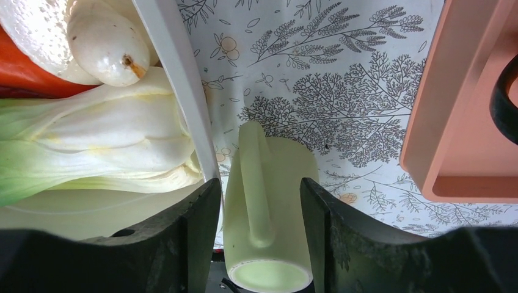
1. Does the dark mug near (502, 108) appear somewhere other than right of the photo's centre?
no
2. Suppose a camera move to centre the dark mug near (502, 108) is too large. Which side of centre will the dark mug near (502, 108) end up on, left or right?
left
